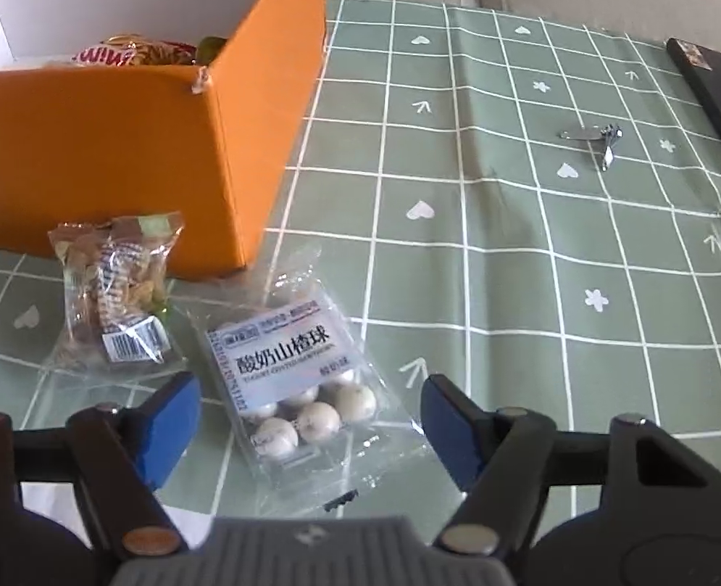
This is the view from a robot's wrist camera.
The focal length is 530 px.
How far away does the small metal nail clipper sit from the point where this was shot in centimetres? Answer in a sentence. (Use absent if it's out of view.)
The camera is separated from the small metal nail clipper by 31.6 centimetres.
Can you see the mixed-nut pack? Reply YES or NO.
YES
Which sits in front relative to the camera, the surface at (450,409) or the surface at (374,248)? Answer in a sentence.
From the camera's viewpoint, the closer of the surface at (450,409) and the surface at (374,248) is the surface at (450,409).
